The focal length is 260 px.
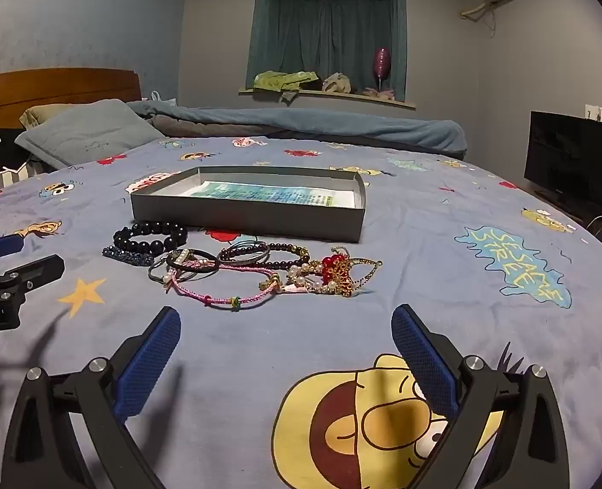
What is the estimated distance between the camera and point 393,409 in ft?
0.34

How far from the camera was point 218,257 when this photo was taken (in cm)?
22.7

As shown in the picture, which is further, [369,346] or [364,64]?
[364,64]

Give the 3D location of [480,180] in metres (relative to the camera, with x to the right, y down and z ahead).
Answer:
(0.547, -0.187, 0.644)

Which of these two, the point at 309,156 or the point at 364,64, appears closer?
the point at 309,156

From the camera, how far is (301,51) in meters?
2.33

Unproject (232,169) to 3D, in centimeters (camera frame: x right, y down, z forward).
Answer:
(-12.1, -13.4, 44.4)

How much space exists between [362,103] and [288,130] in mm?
1313

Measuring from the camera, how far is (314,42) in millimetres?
2271

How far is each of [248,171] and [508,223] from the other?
0.46 m

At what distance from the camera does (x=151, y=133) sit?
106.7cm

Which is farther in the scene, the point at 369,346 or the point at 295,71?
the point at 295,71

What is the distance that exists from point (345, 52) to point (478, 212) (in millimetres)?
2846

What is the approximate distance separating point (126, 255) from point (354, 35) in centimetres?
315.4

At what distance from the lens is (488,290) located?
18.6 cm

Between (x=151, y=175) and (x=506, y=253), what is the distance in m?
0.67

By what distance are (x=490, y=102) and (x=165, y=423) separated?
8.753 ft

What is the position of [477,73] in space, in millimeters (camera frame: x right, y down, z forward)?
(1767, -1631, 1718)

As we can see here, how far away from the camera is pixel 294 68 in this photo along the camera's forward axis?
2.44m

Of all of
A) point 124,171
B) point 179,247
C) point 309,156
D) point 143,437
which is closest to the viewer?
point 143,437

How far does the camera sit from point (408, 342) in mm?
97

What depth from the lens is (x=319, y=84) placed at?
214.1 centimetres

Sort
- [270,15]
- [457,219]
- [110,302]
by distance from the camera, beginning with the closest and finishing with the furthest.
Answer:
[110,302]
[457,219]
[270,15]
